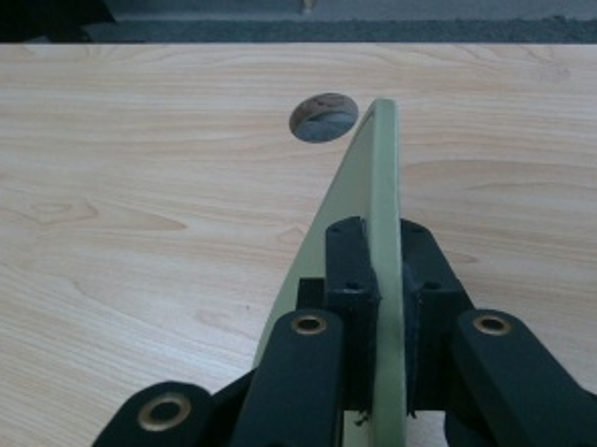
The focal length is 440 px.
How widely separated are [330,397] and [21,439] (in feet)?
0.798

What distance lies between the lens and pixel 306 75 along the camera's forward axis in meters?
0.338

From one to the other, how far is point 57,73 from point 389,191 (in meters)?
0.434

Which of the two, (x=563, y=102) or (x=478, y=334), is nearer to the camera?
(x=478, y=334)

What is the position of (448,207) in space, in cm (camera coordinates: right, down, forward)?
(8.5, -0.9, 24.2)

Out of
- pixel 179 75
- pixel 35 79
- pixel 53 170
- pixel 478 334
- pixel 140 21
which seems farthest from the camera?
pixel 140 21

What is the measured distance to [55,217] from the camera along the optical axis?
31.9 centimetres

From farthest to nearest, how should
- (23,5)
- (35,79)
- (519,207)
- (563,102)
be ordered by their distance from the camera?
(23,5), (35,79), (563,102), (519,207)

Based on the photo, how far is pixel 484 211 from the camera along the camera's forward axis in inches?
9.21

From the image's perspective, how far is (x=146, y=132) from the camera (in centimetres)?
34.8

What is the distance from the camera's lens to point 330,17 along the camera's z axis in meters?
1.389

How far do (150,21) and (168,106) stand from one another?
1.506m

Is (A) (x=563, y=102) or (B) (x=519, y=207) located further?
(A) (x=563, y=102)

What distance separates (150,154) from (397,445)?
303 millimetres

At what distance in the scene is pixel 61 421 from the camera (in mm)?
232

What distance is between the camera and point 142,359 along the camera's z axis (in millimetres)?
239

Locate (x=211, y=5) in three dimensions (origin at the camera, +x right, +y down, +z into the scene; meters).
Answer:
(-0.300, -0.765, 1.567)

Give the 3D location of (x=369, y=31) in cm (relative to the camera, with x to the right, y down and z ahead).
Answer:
(21.3, -57.3, 129.7)

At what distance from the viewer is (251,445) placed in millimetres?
49

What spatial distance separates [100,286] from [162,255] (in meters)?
0.041

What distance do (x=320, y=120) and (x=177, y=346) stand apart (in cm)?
18.3

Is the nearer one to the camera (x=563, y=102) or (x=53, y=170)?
(x=563, y=102)

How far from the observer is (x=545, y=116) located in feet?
0.848
